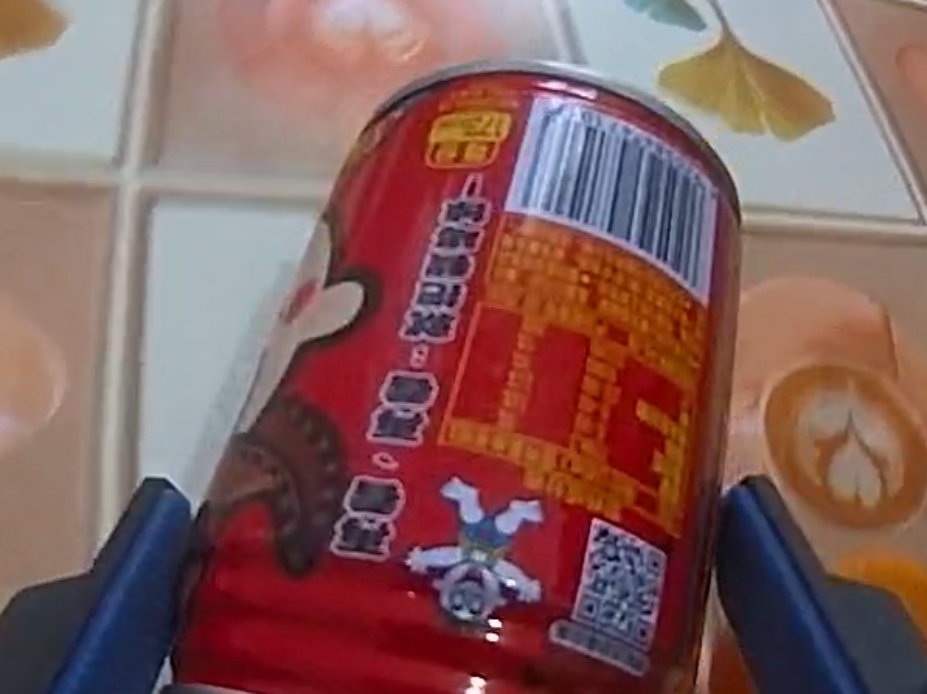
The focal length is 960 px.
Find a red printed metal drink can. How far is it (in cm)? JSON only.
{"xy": [497, 447], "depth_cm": 10.1}
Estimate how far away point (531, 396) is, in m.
0.105
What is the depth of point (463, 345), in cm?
10.9
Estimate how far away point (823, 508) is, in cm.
17.3
